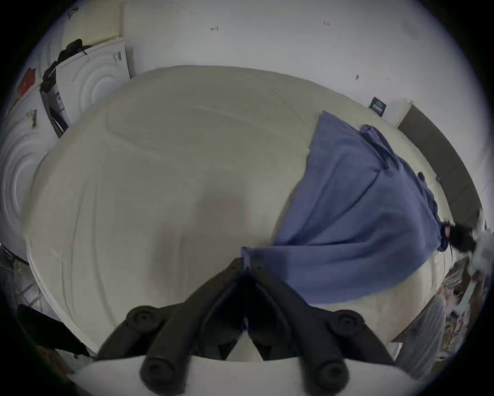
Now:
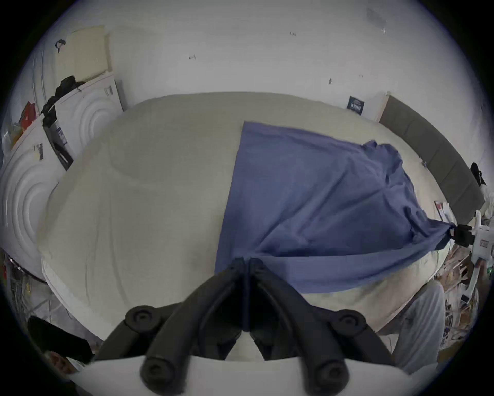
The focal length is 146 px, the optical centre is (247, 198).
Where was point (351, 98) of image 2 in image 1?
[374, 99]
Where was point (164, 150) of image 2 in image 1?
[177, 112]
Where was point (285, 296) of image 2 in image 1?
on the gripper
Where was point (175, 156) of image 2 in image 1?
[194, 120]
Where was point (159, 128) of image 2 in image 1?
[172, 91]
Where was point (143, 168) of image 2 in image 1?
[147, 132]
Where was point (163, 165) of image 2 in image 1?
[176, 130]
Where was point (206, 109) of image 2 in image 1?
[229, 79]
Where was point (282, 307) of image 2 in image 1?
on the gripper
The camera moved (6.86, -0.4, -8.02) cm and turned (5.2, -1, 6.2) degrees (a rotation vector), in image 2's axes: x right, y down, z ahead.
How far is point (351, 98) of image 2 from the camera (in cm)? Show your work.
Same point in image 1: (374, 99)
Lens distortion: too large to triangulate
Estimated depth ≈ 79.4 cm
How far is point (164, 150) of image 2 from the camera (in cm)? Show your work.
Same point in image 1: (177, 112)
Lens distortion: too large to triangulate
Estimated depth ≈ 32.6 cm
